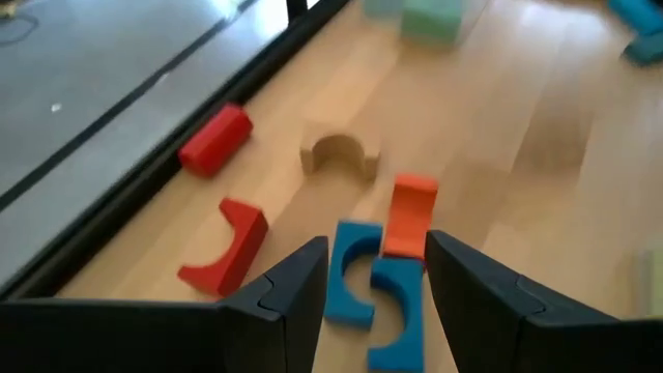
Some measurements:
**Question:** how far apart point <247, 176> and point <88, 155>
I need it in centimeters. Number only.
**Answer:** 153.2

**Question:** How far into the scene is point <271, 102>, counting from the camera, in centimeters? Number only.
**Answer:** 32.4

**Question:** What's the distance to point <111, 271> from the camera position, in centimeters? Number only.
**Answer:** 23.8

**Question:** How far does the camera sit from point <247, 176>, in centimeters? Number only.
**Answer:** 27.9

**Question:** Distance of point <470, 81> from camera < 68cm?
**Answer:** Yes

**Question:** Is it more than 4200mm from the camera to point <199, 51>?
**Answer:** No

